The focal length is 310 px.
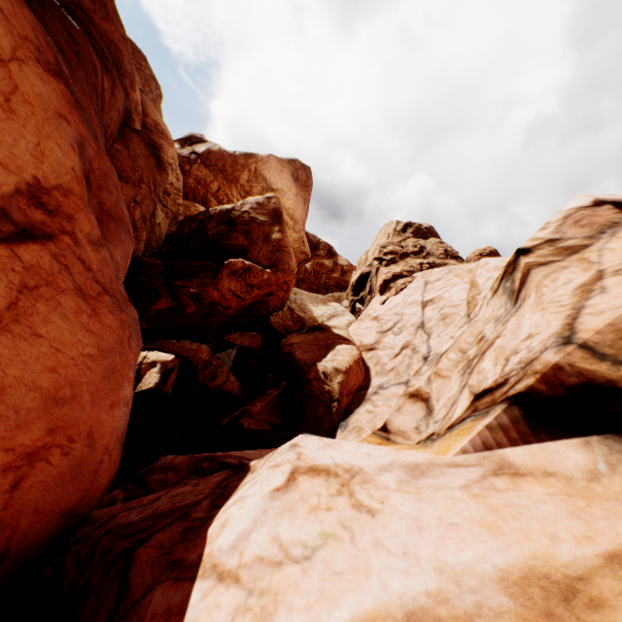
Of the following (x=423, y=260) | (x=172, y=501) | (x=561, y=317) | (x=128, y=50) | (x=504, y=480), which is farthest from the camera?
(x=423, y=260)

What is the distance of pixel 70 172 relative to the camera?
22.9 feet

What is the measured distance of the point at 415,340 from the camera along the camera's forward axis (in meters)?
20.1

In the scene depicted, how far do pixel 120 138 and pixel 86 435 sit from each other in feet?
69.6

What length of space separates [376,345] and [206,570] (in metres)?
19.9

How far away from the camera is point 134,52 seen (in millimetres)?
30156

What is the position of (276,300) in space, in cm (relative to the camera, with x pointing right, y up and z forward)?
(-310, 92, 2795)

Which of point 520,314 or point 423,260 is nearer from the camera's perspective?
point 520,314

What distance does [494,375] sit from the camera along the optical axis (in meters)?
5.50

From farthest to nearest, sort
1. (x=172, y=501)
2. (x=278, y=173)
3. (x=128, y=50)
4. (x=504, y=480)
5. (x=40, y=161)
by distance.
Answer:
(x=278, y=173) → (x=128, y=50) → (x=40, y=161) → (x=172, y=501) → (x=504, y=480)

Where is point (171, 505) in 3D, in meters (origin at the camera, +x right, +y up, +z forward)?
(-2.52, -3.53, 5.63)

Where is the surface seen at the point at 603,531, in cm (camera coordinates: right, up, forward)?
(284, -214, 302)

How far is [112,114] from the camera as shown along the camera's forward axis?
18875 millimetres

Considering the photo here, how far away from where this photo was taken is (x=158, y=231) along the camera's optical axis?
26.4 metres

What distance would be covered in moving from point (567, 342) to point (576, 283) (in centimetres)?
181

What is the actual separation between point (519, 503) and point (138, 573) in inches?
198

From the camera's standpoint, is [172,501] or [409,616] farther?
[172,501]

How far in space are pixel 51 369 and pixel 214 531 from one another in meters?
4.37

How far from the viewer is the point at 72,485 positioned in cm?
647

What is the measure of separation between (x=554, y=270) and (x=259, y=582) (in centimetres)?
696

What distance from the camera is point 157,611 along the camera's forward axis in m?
3.51

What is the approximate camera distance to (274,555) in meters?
3.58

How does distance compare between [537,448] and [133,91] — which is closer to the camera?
[537,448]
